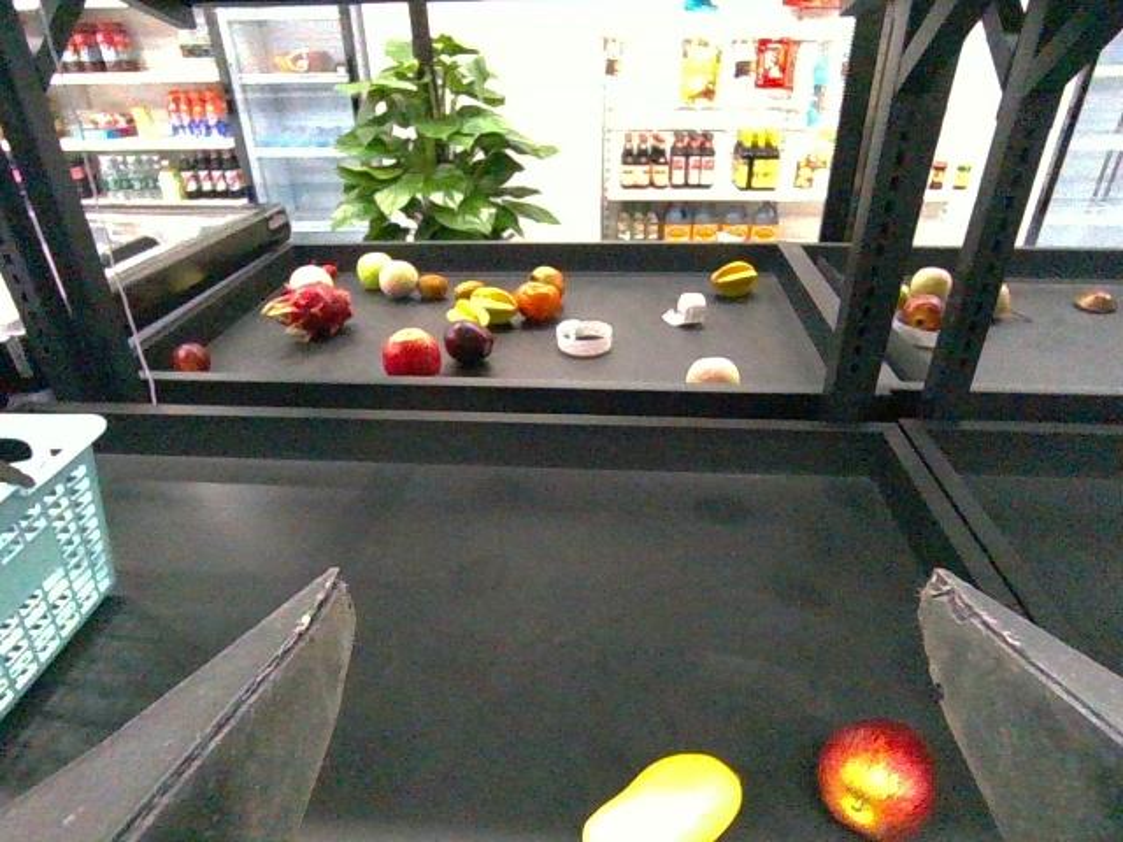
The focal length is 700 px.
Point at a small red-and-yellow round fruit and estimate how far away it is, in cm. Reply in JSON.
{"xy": [874, 776], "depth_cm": 47.8}
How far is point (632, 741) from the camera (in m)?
0.576
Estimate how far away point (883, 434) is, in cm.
86.4
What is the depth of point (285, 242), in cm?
161.2
